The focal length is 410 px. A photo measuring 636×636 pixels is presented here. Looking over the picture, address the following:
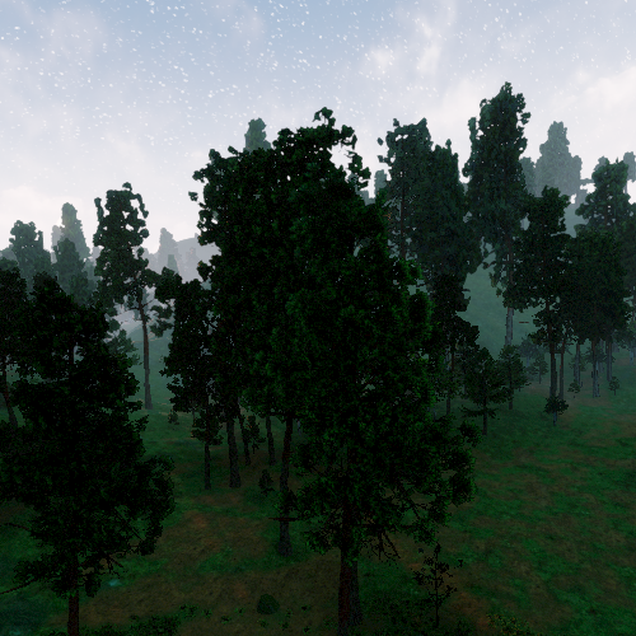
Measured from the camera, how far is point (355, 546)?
54.8ft

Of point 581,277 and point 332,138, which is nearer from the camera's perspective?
point 332,138

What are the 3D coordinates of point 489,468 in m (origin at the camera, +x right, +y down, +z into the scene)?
(23.29, 20.72, 55.93)

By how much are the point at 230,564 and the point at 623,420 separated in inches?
2649

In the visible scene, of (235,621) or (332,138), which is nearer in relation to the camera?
(332,138)

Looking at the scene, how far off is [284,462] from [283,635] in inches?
510

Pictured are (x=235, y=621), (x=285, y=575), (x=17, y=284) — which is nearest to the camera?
(x=235, y=621)

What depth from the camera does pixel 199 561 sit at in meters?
35.7

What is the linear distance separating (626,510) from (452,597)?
25446 mm

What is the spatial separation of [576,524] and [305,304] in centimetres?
4174

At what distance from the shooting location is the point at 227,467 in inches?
2247

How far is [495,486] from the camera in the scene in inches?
2003

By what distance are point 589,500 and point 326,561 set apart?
1248 inches

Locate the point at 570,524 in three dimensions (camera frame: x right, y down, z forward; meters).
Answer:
(25.98, 21.42, 42.26)

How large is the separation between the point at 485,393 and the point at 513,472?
13.0 meters

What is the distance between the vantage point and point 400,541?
3984 centimetres

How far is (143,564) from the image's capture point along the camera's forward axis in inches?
1377

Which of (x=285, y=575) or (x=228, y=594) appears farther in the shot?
(x=285, y=575)

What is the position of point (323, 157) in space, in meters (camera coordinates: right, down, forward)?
(0.29, -10.57, 27.36)

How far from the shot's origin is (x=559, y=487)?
164ft

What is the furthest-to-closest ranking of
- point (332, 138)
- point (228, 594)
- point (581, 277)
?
point (581, 277), point (228, 594), point (332, 138)

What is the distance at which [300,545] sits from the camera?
129 feet

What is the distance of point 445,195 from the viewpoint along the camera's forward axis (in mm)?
81069
